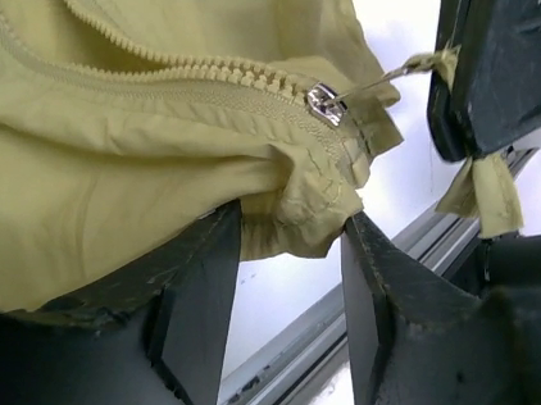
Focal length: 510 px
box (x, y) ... No box in view.
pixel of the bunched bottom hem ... (308, 187)
